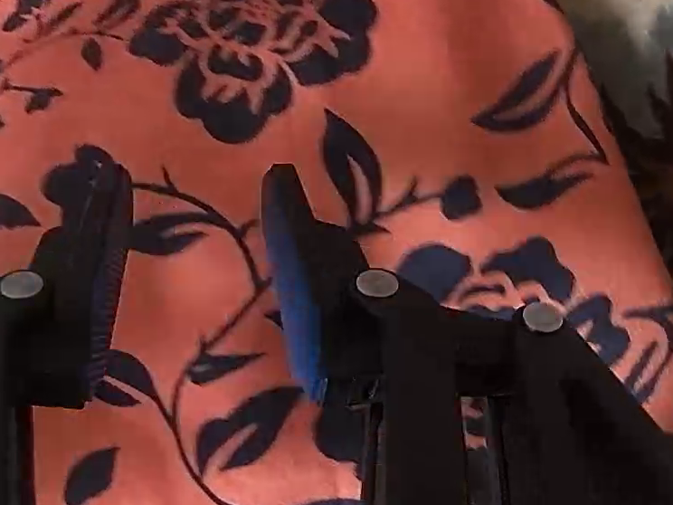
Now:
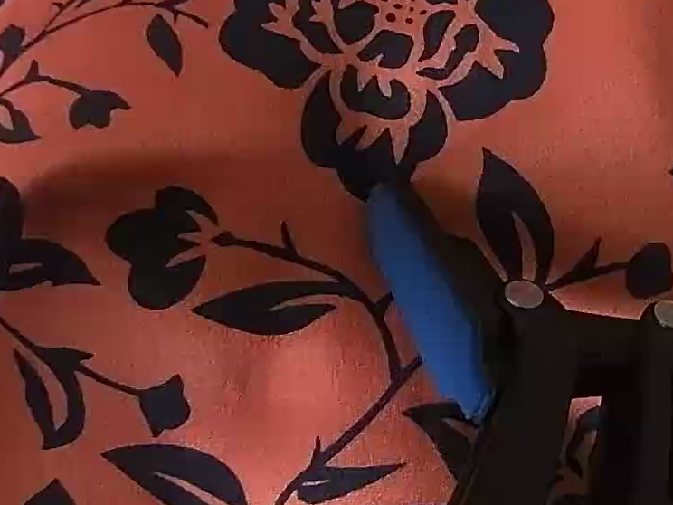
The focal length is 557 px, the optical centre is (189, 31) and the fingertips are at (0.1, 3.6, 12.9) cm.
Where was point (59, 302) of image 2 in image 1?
[11, 241]
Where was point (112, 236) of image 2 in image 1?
[46, 187]
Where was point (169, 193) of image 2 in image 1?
[84, 150]
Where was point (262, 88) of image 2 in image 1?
[151, 69]
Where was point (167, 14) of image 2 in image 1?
[97, 37]
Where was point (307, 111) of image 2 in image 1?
[181, 79]
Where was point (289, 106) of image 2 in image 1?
[168, 77]
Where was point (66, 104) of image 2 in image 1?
[24, 101]
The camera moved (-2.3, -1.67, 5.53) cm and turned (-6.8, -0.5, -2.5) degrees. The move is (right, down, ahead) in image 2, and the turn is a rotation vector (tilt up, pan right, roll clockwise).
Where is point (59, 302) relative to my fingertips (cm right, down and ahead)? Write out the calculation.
Same point in image 1: (11, 241)
Lens distortion: large, but it mostly cancels out here
Corrected for the turn = (11, 241) rotated by (6.8, 0.5, 2.5) degrees = (15, 161)
Parallax in y = 161 - 302 = -141 px
Pixels from centre = 161 - 31 = 130 px
Depth = (focal length * move down - pixels from centre * move ahead) / parallax = (557 * (-1.67) - 130 * 5.53) / (-141) = (-930.19 - 718.9) / (-141) = -1649.09 / (-141) = 11.7 cm
Right of the camera ≈ -3.1 cm
Down from the camera ≈ 6.4 cm
Offset = (right, down, depth) - fingertips = (-3.1, 6.4, 11.7) - (0.1, 3.6, 12.9) = (-3.2, 2.8, -1.2) cm
Would closing now pinch that exact spot? no
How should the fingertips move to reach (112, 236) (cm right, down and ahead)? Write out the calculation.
Same point in image 1: (46, 187)
Lens distortion: small
Corrected for the turn = (46, 187) rotated by (6.8, 0.5, 2.5) degrees = (50, 111)
Parallax in y = 111 - 236 = -125 px
Pixels from centre = 111 - 31 = 80 px
Depth = (focal length * move down - pixels from centre * move ahead) / parallax = (557 * (-1.67) - 80 * 5.53) / (-125) = (-930.19 - 442.4) / (-125) = -1372.59 / (-125) = 11.0 cm
Right of the camera ≈ -1.6 cm
Down from the camera ≈ 4.3 cm
Offset = (right, down, depth) - fingertips = (-1.6, 4.3, 11.0) - (0.1, 3.6, 12.9) = (-1.7, 0.7, -1.9) cm
Would closing now pinch that exact spot? yes
